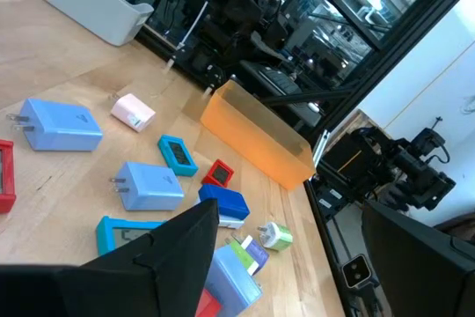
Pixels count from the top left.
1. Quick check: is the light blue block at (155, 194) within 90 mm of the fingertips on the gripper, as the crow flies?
No
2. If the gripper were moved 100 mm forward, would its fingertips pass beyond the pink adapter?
No
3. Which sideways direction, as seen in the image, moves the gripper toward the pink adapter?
Left
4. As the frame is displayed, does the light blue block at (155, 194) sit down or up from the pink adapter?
Down
